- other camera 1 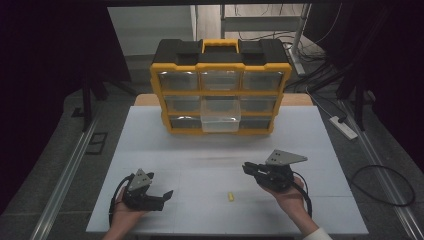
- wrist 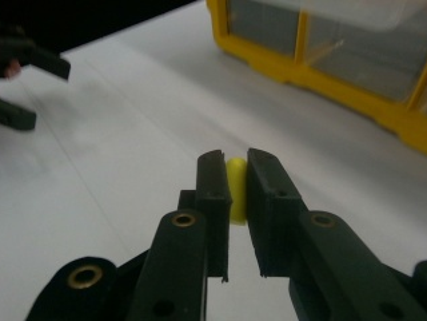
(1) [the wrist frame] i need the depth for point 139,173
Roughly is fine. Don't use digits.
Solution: twenty-seven centimetres
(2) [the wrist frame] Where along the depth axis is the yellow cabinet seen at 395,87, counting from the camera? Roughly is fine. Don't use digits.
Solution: twenty-five centimetres
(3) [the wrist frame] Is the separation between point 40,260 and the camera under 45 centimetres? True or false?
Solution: true
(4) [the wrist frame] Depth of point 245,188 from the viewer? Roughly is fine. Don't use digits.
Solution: ten centimetres
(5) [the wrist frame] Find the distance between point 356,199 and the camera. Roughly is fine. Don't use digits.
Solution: twenty-three centimetres
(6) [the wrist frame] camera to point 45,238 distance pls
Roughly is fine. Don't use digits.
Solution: twenty-three centimetres
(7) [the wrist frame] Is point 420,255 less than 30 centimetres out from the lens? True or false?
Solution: true
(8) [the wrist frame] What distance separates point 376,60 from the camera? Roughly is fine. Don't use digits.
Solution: twenty-five centimetres
